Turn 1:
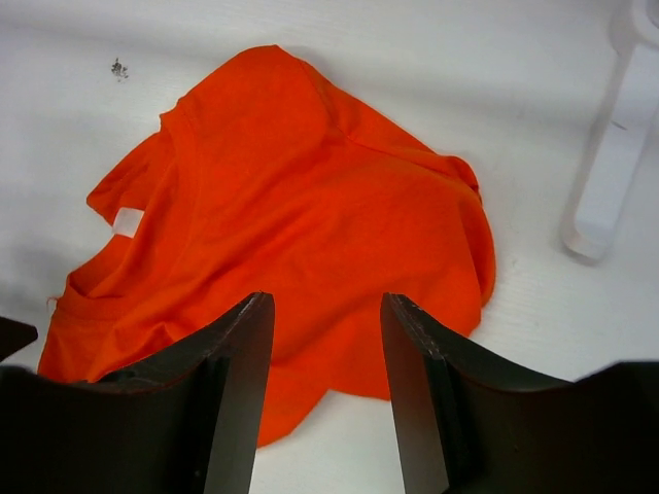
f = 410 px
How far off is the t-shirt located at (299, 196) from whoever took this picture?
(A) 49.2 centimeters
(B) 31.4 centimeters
(B)
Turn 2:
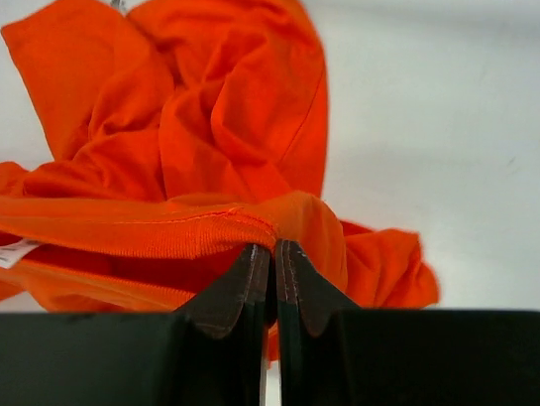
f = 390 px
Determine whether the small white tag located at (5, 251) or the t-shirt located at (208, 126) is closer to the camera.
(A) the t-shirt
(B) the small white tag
(B)
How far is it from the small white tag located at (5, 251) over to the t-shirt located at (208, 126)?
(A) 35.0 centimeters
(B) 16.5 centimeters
(B)
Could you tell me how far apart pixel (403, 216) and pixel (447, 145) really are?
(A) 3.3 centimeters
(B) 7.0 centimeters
(B)
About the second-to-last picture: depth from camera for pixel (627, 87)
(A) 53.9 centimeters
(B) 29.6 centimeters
(B)
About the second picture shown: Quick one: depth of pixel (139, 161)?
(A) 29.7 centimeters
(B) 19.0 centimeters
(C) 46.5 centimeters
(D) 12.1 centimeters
(A)
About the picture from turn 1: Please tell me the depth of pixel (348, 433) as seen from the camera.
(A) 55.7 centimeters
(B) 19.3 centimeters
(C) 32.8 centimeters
(C)
